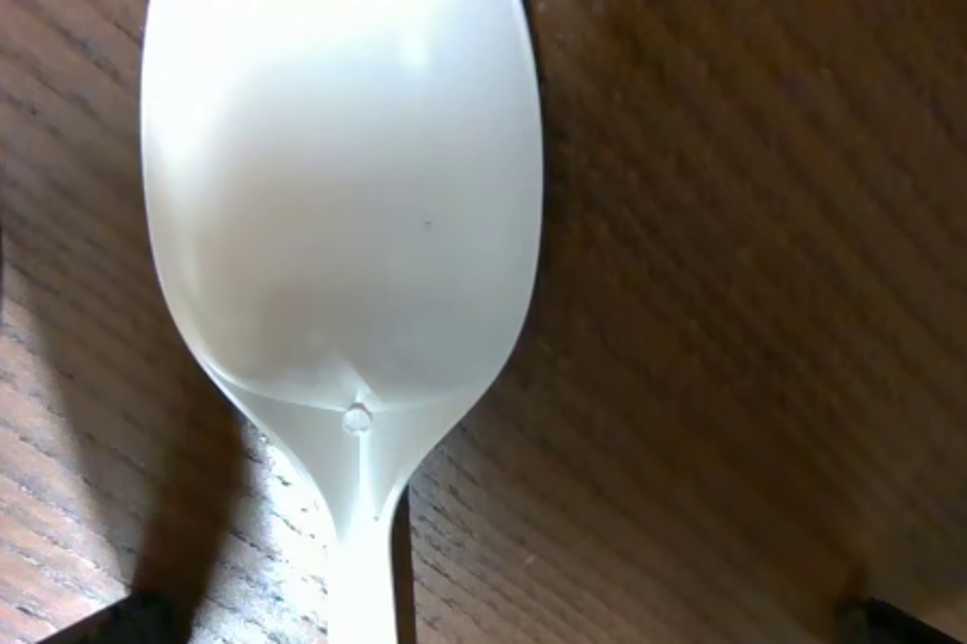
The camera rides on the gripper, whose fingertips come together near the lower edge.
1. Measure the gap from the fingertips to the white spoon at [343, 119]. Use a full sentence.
The separation between the fingertips and the white spoon at [343, 119] measures 6.7 cm.
